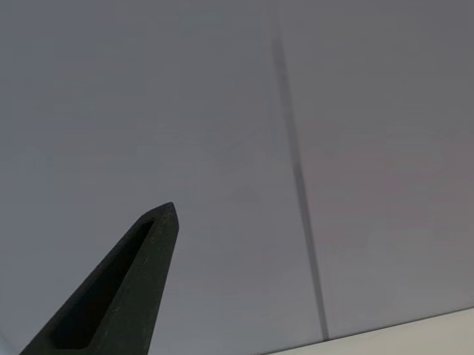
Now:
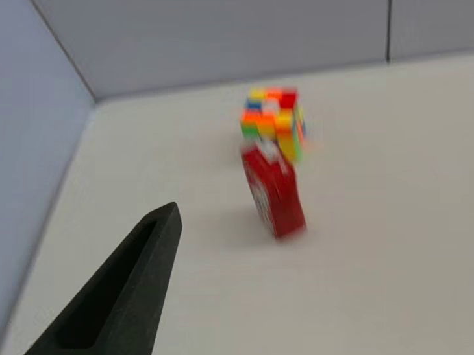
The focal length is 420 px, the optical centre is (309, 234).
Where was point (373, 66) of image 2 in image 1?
[313, 351]
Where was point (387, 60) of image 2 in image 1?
[326, 340]
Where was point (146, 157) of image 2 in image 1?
out of view
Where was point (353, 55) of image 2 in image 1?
[294, 343]
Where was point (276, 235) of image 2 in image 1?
out of view
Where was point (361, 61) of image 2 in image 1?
[302, 347]
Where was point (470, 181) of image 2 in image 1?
out of view
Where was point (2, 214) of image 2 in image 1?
out of view
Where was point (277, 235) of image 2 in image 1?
out of view
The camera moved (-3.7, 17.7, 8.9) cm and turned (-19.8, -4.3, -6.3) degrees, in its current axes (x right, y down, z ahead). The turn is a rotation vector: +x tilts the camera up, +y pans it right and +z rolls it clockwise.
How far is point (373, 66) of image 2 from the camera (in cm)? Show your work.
In image 1: (313, 351)
Lens distortion: small
Without the rotation = (313, 351) rotated by (19.8, 4.3, 6.3) degrees = (340, 205)
Shift in y = 205 - 66 = 139 px
Pixels from centre = 205 - 234 = -29 px
Depth = (focal length · move down - pixels from centre · move ahead) / shift = (420 · 17.7 - (-29) · 8.9) / 139 = (7434 - (-258.1)) / 139 = 7692.1 / 139 = 55.3 cm
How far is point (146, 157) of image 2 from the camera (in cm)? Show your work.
In image 1: out of view, so can't triangulate
Depth ≈ 49.8 cm
